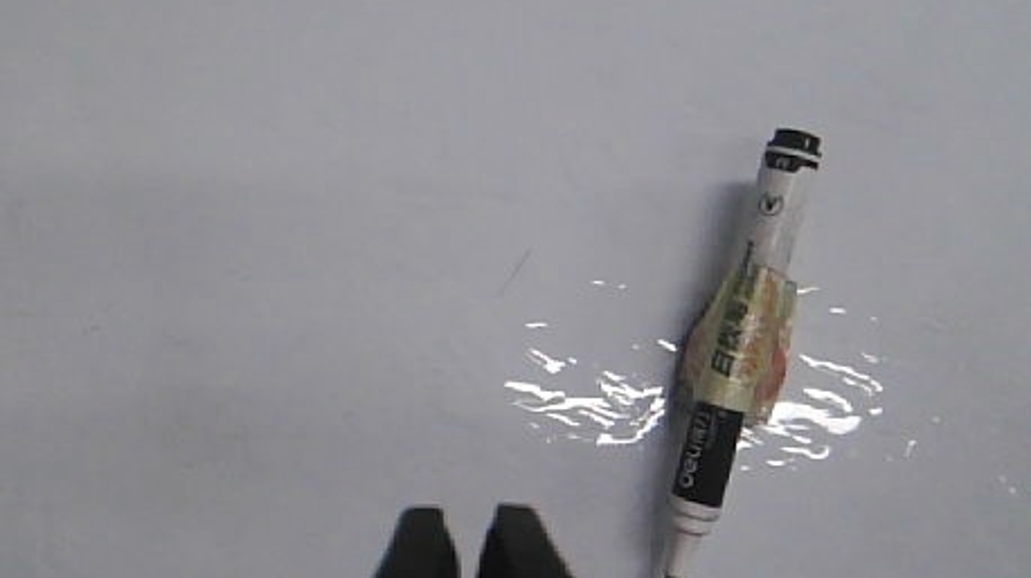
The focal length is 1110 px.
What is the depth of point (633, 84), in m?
0.334
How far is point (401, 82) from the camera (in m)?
0.332
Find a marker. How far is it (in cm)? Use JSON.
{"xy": [734, 360], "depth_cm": 30.6}
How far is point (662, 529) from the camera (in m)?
0.329
